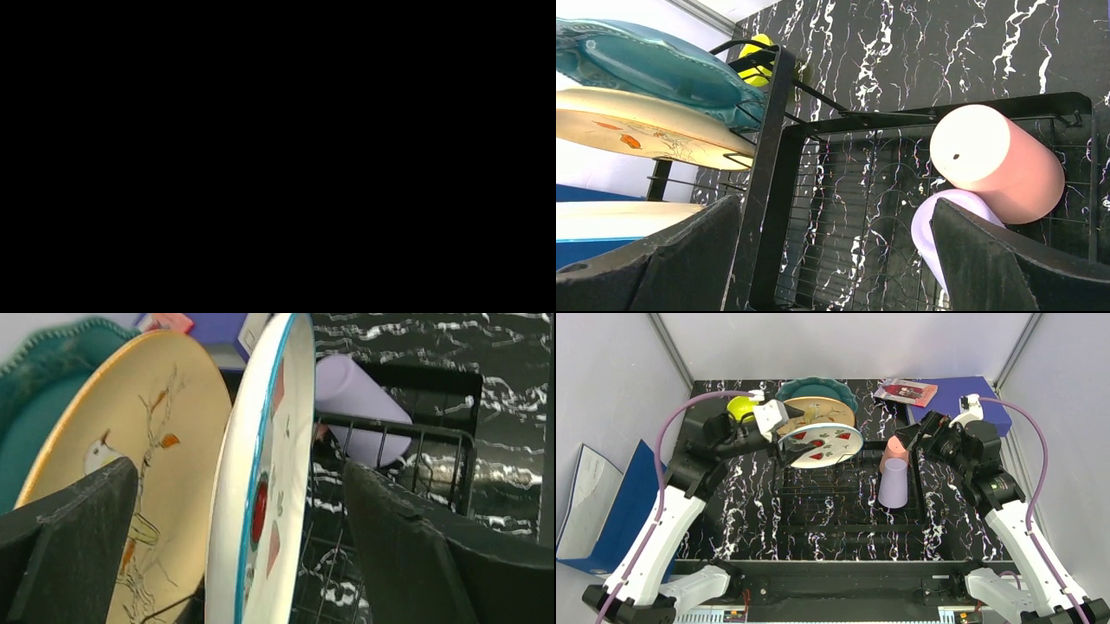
- Check the distance from my fingertips to the cream-orange plate at column 137, row 446.
- I estimate 11.9 cm.
